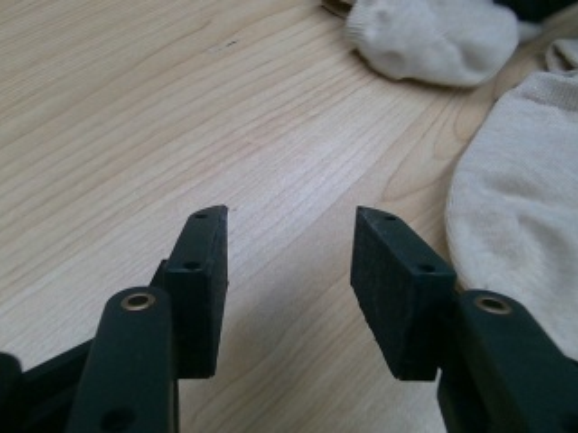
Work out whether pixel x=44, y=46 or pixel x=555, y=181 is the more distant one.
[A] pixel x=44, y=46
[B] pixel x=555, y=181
A
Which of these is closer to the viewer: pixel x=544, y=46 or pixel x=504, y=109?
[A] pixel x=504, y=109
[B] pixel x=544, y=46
A
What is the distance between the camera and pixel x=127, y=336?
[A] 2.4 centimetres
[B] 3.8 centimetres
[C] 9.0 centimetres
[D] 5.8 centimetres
D
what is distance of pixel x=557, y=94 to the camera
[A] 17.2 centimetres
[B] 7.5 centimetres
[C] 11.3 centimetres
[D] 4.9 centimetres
A
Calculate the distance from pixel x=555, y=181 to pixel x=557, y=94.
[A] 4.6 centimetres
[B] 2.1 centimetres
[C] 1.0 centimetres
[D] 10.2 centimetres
A
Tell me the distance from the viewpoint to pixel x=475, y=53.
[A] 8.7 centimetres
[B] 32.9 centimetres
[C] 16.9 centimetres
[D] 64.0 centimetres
C
